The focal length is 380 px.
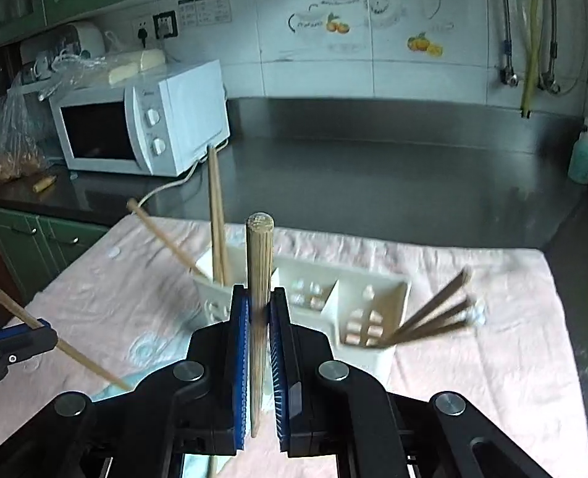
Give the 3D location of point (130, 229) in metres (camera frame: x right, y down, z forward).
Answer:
(-0.316, -0.015, 0.689)

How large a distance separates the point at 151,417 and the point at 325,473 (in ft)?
1.034

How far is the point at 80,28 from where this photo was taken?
3.053ft

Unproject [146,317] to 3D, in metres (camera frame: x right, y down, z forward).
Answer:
(-0.201, 0.112, 0.491)

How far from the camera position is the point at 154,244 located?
643mm

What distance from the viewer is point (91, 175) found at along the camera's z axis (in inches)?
38.79

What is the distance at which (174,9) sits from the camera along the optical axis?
98.8cm

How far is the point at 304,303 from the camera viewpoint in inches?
14.98

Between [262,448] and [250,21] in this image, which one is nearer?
[262,448]

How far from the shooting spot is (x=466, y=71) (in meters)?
0.892

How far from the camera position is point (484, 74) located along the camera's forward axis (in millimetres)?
880

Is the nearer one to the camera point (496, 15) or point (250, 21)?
point (496, 15)

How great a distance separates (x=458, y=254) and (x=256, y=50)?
0.817 m

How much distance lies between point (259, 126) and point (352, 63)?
34.5cm

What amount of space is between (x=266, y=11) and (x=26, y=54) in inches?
35.87

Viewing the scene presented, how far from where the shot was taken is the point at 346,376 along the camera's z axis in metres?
0.078

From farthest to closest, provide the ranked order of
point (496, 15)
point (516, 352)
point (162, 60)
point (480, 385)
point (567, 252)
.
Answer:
point (162, 60)
point (496, 15)
point (567, 252)
point (516, 352)
point (480, 385)
